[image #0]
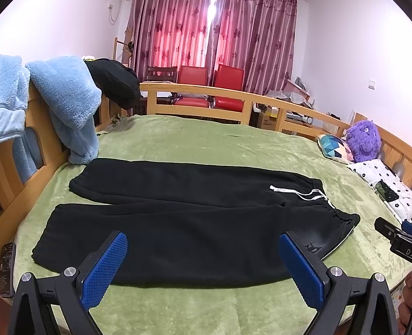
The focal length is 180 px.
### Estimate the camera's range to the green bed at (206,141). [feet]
Roughly 3.0 feet

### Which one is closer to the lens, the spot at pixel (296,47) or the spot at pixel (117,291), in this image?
The spot at pixel (117,291)

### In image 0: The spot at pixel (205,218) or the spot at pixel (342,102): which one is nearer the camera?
The spot at pixel (205,218)

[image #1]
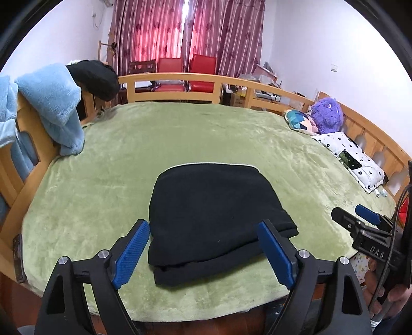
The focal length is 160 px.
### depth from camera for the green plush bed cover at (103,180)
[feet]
Roughly 1.4 feet

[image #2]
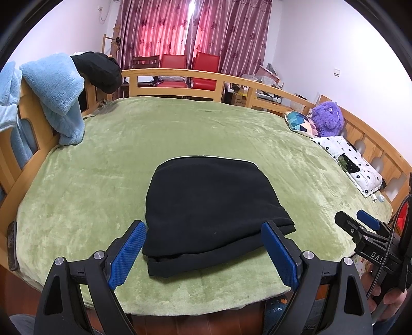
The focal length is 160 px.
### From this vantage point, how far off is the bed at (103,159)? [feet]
Roughly 1.6 feet

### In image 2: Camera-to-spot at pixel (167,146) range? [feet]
Roughly 1.9 feet

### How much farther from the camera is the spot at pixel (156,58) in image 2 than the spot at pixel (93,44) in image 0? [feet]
1.5 feet

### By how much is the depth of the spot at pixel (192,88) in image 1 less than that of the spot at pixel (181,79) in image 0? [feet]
1.5 feet

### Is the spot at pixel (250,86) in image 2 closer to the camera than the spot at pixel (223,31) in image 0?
Yes

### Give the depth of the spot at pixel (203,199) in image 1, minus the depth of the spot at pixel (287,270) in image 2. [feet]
0.9 feet

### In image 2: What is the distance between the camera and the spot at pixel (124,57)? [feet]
Roughly 5.3 feet

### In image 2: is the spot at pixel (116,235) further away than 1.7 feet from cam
No

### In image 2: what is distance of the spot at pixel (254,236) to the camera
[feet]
Roughly 0.9 feet

